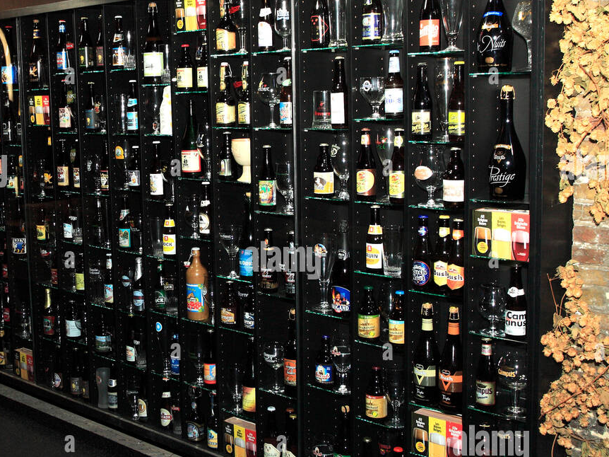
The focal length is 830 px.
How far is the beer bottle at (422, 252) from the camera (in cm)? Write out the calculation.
Opposite edges: (421, 214), (420, 289)
Physical span ≈ 29.7 cm
Apparent span = √((421 − 420)² + (289 − 214)²) = 75 px
Depth = focal length × physical span ÷ apparent span = 830 × 29.7 ÷ 75 = 328.7 cm
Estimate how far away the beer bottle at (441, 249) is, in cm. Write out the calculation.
Opposite edges: (445, 215), (437, 292)
Physical span ≈ 30.6 cm
Apparent span = √((445 − 437)² + (292 − 215)²) = 77 px
Depth = focal length × physical span ÷ apparent span = 830 × 30.6 ÷ 77 = 329.8 cm
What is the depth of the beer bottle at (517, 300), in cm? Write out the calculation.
Opposite edges: (516, 264), (516, 337)
Physical span ≈ 26.8 cm
Apparent span = 337 − 264 = 73 px
Depth = focal length × physical span ÷ apparent span = 830 × 26.8 ÷ 73 = 304.7 cm
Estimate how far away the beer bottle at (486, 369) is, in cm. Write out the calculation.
Opposite edges: (485, 339), (485, 408)
Physical span ≈ 26.3 cm
Apparent span = 408 − 339 = 69 px
Depth = focal length × physical span ÷ apparent span = 830 × 26.3 ÷ 69 = 316.4 cm
